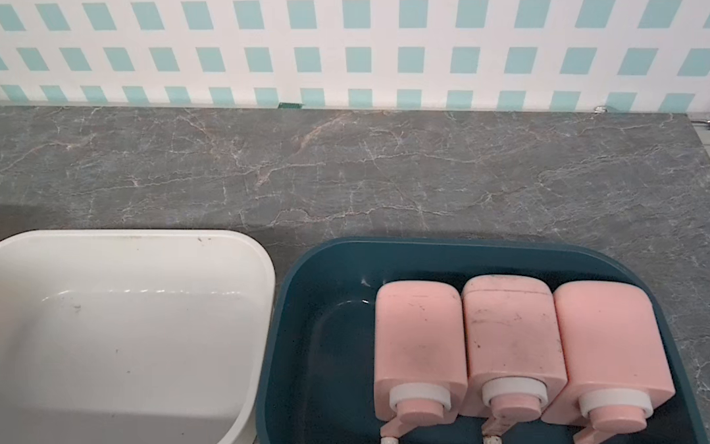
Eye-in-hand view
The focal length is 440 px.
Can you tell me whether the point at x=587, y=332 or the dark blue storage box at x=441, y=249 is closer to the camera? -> The point at x=587, y=332.
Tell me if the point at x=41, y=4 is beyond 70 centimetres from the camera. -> No.
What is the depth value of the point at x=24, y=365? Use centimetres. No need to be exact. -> Approximately 35 centimetres.
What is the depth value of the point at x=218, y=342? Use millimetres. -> Approximately 349 millimetres.
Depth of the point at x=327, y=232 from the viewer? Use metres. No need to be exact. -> Approximately 0.42 metres.
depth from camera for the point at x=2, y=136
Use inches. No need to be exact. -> Approximately 21 inches.
